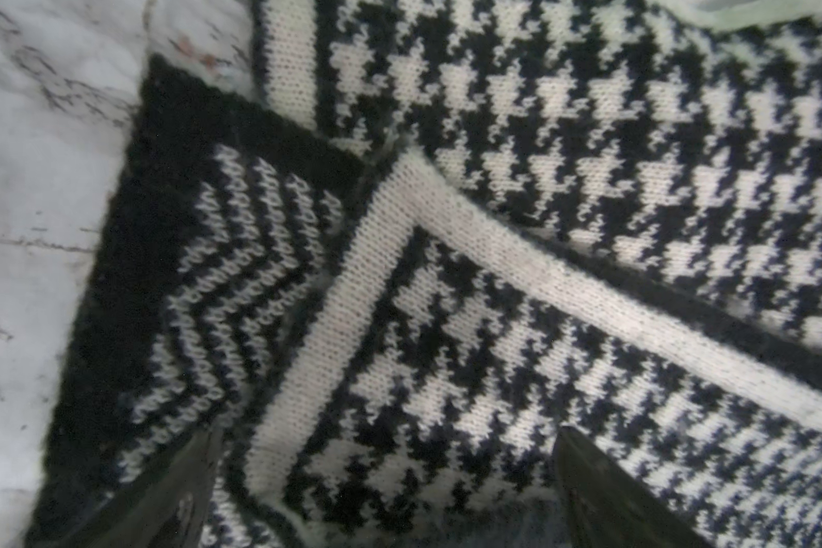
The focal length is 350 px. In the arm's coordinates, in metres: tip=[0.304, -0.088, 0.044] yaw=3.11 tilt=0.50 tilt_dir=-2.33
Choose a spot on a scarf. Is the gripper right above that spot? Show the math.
Scarf: at (575, 144)
Going straight down, the gripper lands at: (359, 406)
Error right in the image ≈ 0.075 m
Error up in the image ≈ 0.079 m
Image right, in the arm's axes = (cos(yaw), sin(yaw)) = (cos(3.11), sin(3.11)) = (-1.000, 0.032)
Image up, in the arm's axes = (-sin(yaw), cos(yaw)) = (-0.032, -1.000)
Move = error right × image right + error up × image up = 0.075 × (-1.000, 0.032) + 0.079 × (-0.032, -1.000) = (-0.078, -0.077) m
Target = tip + move = (0.304, -0.088) + (-0.078, -0.077) = (0.226, -0.165) m
Length of the move = √((-0.078)² + (-0.077)²) = 0.110 m
Lined up (within 0.02 m)? 0.110 ≥ 0.02, so no
